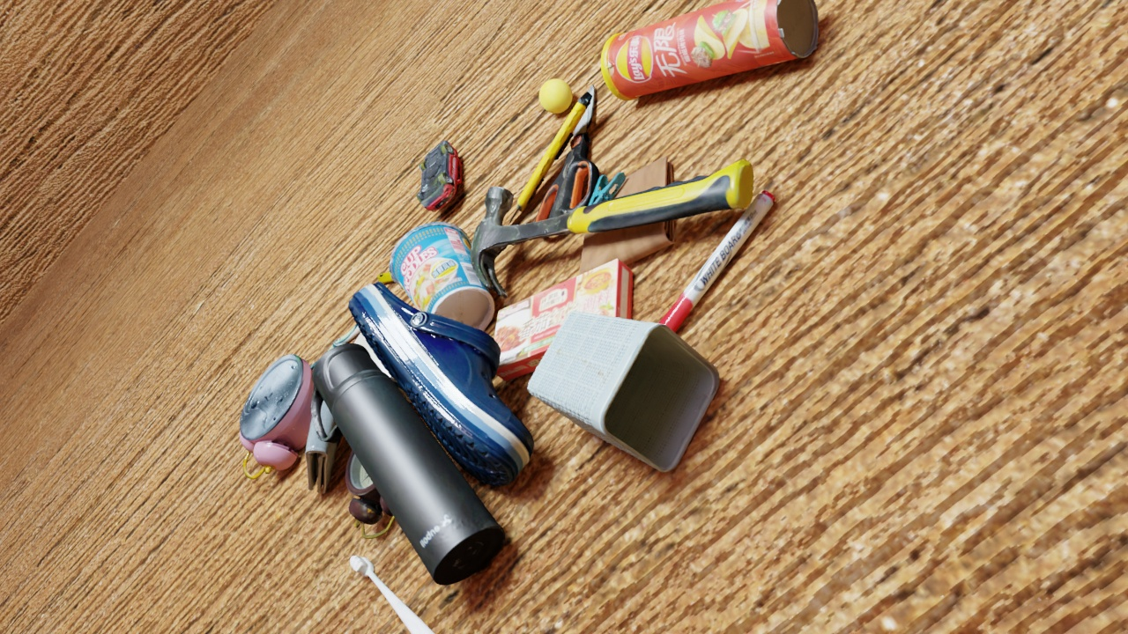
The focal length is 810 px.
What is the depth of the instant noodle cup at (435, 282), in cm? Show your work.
Opposite edges: (444, 222), (444, 316)
Real size: about 10.2 cm
Size in the image = 316 - 222 = 94 px
Distance = focal length * real size / size in the image = 810 * 10.2 / 94 = 87.9 cm
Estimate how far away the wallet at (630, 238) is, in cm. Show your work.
Opposite edges: (665, 157), (581, 272)
Real size: about 13.8 cm
Size in the image = sqrt((665 - 581)^2 + (272 - 157)^2) = 142 px
Distance = focal length * real size / size in the image = 810 * 13.8 / 142 = 78.7 cm
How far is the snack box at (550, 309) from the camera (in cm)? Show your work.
Opposite edges: (495, 341), (633, 277)
Real size: about 14.4 cm
Size in the image = sqrt((633 - 495)^2 + (341 - 277)^2) = 152 px
Distance = focal length * real size / size in the image = 810 * 14.4 / 152 = 76.7 cm
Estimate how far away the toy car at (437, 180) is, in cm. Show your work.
Opposite edges: (444, 140), (437, 210)
Real size: about 9.2 cm
Size in the image = sqrt((444 - 437)^2 + (210 - 140)^2) = 70 px
Distance = focal length * real size / size in the image = 810 * 9.2 / 70 = 106.5 cm
